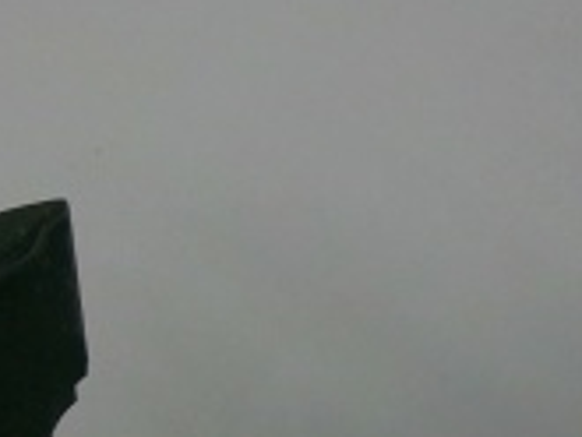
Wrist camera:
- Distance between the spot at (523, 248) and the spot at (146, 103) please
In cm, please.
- 10.8 centimetres
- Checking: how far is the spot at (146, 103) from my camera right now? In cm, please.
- 21.4 centimetres
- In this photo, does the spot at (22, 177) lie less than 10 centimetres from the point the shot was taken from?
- nope
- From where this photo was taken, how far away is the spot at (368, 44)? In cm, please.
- 22.5 centimetres
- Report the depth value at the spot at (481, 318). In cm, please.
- 16.7 centimetres
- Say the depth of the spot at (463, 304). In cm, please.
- 17.0 centimetres
